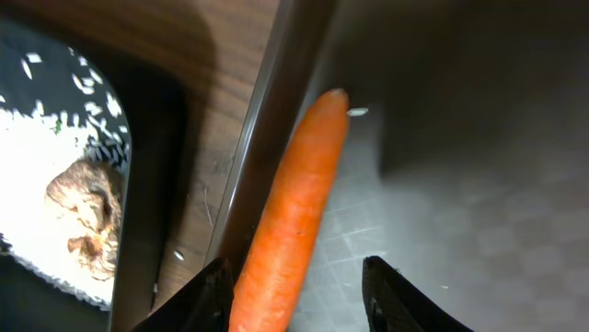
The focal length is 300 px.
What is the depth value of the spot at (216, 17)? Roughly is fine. about 110 mm
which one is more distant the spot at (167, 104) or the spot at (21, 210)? the spot at (21, 210)
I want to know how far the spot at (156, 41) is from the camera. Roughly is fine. about 119 mm
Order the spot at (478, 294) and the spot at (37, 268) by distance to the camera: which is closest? the spot at (478, 294)
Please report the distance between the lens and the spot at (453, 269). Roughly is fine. about 119 mm
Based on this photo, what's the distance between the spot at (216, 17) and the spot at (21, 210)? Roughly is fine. about 170 mm
